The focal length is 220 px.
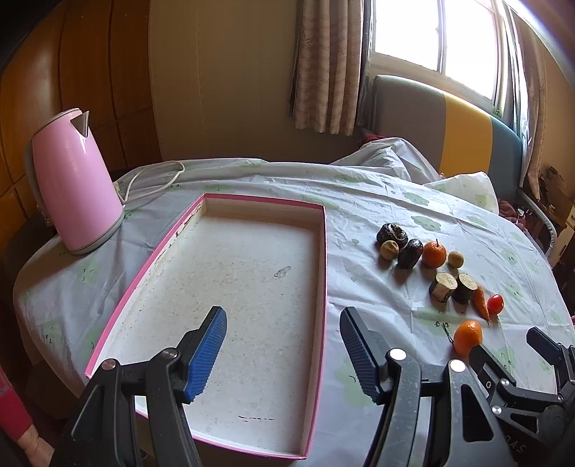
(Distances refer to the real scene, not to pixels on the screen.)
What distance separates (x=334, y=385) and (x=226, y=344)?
0.101m

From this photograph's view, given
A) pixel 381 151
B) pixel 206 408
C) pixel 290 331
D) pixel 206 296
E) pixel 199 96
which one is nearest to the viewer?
pixel 206 408

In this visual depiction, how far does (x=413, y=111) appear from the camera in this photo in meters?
0.777

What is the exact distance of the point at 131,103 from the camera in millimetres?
952

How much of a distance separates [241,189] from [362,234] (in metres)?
0.230

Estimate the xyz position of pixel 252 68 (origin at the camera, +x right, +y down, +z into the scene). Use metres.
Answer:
(-0.179, -1.069, 0.955)

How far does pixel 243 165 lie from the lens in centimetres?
44.6

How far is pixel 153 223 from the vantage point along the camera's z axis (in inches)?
12.54

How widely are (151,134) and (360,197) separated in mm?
1626

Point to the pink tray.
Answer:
(325,252)

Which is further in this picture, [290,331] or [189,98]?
[189,98]

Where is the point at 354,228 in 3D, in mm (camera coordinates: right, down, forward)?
(110, -34, 324)

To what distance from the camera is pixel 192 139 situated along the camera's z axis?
1345 millimetres

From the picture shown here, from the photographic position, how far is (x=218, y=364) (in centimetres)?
16.6

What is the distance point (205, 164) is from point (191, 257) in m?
0.322

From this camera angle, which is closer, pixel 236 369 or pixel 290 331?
pixel 236 369

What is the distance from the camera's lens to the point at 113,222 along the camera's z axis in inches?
11.78

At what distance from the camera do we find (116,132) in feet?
3.030
